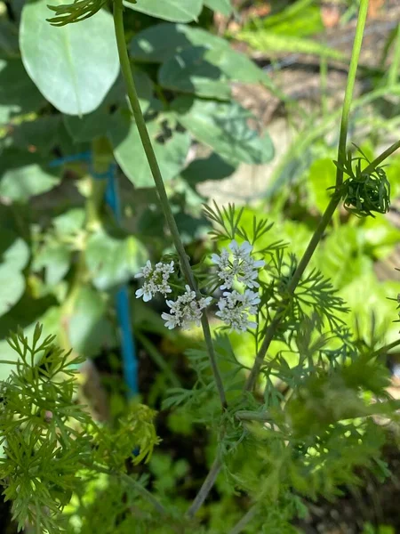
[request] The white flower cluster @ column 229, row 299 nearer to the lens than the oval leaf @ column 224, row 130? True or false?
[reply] True.
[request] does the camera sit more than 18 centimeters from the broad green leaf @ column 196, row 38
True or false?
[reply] True.
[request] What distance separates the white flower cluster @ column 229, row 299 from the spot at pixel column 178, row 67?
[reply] 15.7 centimeters.
